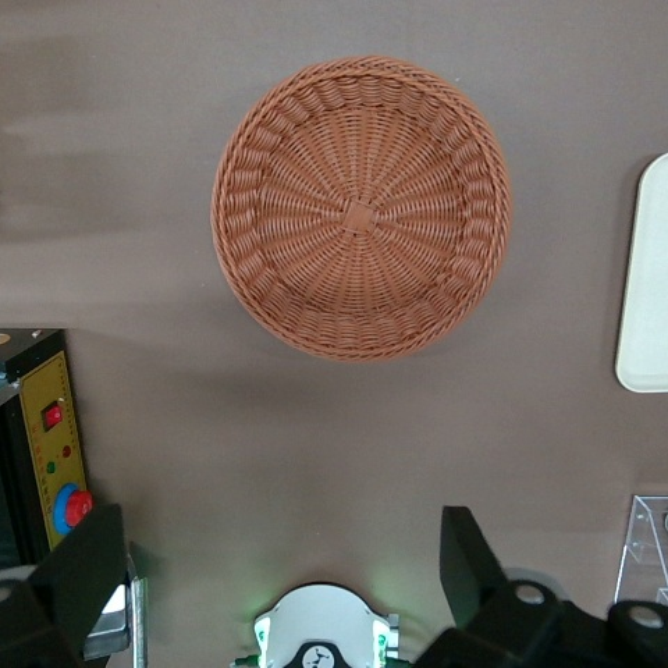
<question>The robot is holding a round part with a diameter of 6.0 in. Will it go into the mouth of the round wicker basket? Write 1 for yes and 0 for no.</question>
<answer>1</answer>
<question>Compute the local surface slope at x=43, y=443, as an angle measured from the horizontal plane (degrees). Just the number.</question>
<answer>90</answer>
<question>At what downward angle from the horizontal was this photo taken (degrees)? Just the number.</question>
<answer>73</answer>
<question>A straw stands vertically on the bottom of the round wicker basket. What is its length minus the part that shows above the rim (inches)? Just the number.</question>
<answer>1.8</answer>
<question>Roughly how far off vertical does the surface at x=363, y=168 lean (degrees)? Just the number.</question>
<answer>89</answer>
